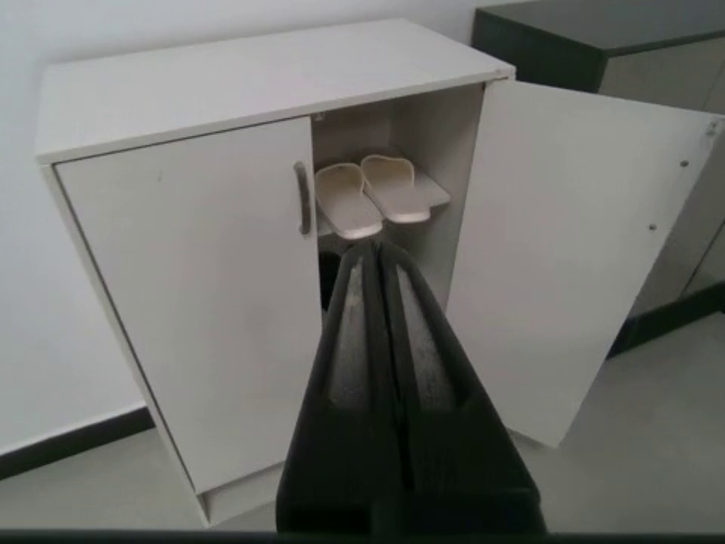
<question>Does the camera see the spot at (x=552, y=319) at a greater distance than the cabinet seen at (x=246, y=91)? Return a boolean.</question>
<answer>true</answer>
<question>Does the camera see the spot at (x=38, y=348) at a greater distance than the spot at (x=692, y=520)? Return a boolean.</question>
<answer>false</answer>
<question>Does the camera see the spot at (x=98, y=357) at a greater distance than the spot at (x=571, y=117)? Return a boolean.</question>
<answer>true</answer>
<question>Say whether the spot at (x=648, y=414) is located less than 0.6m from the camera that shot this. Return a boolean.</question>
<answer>false</answer>
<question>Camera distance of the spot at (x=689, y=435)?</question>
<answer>1.025m</answer>
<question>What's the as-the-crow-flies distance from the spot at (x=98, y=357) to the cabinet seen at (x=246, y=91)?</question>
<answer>0.587m</answer>
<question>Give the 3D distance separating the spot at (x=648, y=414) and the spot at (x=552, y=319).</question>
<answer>0.561m</answer>
